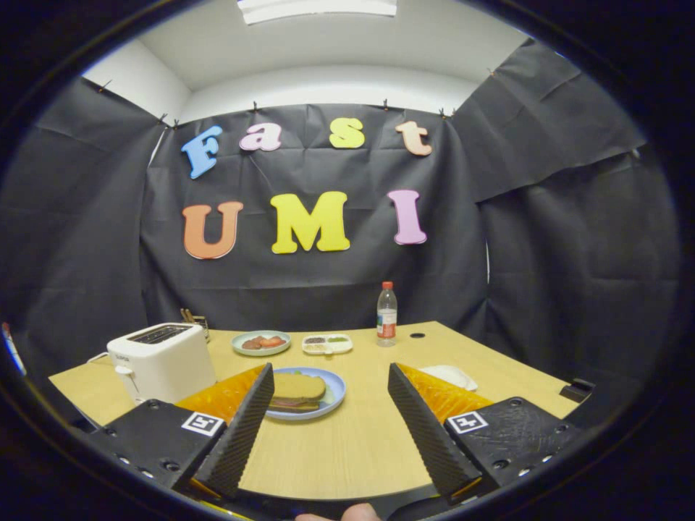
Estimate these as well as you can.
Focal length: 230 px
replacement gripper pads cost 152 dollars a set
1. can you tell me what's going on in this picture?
a fisheye view shows a two-jawed gripper over a table with a toaster, some food on plates and a bottle, with colourful letters on a black cloth backdrop.
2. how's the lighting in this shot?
fairly bright, lit from overhead
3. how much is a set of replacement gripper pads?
a set costs 152 dollars.
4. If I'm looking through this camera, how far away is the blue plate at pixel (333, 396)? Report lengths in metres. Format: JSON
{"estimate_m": 0.367}
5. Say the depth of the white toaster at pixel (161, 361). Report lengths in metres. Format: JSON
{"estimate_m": 0.233}
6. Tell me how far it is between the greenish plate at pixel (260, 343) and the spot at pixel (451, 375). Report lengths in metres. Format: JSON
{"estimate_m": 0.575}
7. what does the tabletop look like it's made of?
it looks like light-coloured wood or a wood-look laminate.
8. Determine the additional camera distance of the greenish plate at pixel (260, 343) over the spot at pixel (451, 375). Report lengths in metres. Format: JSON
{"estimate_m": 0.286}
